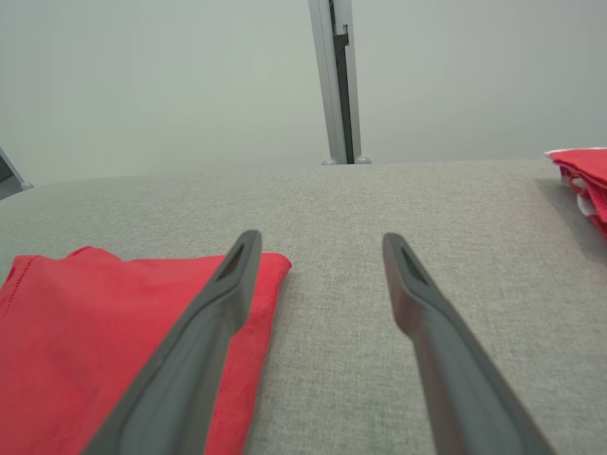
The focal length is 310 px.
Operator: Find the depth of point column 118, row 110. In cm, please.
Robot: 77.2
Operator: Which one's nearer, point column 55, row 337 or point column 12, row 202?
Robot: point column 55, row 337
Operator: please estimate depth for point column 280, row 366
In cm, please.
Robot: 17.5
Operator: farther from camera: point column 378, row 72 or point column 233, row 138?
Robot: point column 233, row 138
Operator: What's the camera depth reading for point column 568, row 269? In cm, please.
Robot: 19.0
